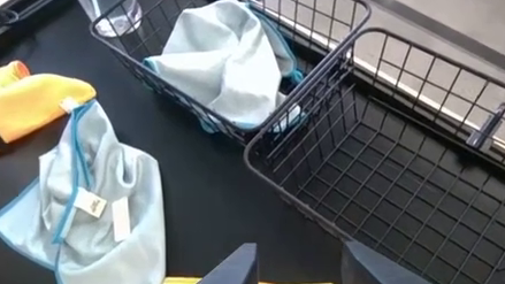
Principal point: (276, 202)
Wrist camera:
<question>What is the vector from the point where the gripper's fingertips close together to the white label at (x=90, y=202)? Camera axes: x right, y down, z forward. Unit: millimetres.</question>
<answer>[-231, -14, 340]</answer>
